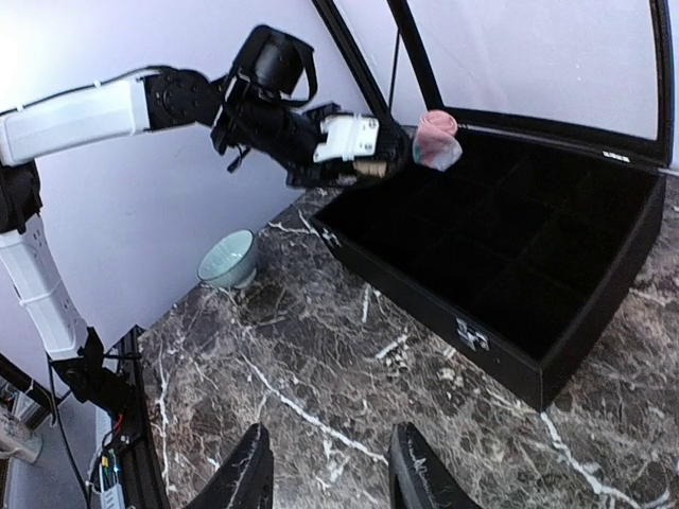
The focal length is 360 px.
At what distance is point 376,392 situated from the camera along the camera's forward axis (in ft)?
1.09

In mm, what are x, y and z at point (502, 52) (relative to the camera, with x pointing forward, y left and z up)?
(440, -256, 301)

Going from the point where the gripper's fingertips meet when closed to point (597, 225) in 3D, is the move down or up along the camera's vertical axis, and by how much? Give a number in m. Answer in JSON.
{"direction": "up", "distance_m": 0.079}

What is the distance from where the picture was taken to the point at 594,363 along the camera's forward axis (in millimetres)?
239

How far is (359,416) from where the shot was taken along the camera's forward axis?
0.32 meters

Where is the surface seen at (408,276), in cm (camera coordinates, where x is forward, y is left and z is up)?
(31.9, -7.1, -1.9)

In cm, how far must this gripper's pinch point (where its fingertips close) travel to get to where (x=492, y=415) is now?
22.7

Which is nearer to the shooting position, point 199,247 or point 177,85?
point 177,85

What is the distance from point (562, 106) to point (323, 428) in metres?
0.52

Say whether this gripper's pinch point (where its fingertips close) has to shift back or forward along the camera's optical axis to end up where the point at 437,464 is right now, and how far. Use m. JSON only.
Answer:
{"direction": "back", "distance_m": 0.025}

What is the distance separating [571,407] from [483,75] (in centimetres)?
49.7

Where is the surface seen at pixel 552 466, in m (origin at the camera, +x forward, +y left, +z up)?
(0.203, -0.165, -0.156)

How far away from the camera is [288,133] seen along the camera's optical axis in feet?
1.18

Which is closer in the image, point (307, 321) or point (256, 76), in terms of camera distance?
point (256, 76)

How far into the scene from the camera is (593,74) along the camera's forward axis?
13.54 inches

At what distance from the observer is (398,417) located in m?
0.30

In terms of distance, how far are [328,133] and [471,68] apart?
0.32 meters

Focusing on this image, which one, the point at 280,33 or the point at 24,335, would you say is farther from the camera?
the point at 24,335

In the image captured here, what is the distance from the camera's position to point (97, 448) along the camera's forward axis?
44.5 centimetres

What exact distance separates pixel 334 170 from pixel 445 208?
0.13 meters

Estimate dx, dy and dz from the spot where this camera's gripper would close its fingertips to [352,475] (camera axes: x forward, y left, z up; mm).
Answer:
(184, -20, -141)

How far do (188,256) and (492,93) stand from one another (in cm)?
64.1

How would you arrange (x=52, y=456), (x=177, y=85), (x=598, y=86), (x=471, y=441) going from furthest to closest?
(x=52, y=456), (x=598, y=86), (x=177, y=85), (x=471, y=441)

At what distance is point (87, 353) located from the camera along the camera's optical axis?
0.42 metres

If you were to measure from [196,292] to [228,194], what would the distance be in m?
0.20

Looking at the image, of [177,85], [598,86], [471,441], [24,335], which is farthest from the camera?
[24,335]

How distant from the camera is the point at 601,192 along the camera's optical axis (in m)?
0.29
